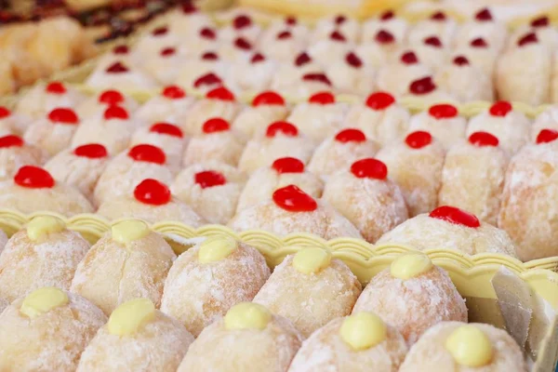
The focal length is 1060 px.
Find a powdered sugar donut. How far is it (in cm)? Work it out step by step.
Position in the image: (451, 233)
Opposite edges: (386, 233), (511, 239)
Apparent span = sqrt((511 - 386)^2 + (239 - 233)^2) = 125 px
True span ≈ 8.2 cm
Distance from the camera = focal length * true span / apparent span = 1060 * 8.2 / 125 = 69.5 cm
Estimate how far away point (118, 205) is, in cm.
75.9
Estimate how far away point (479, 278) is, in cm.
65.2
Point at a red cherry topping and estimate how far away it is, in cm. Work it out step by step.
Position in the image: (455, 216)
Opposite edges: (431, 211), (480, 222)
Apparent span = sqrt((480 - 431)^2 + (222 - 211)^2) = 50 px
True span ≈ 3.3 cm
Distance from the camera = focal length * true span / apparent span = 1060 * 3.3 / 50 = 70.0 cm
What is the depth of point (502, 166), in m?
0.780
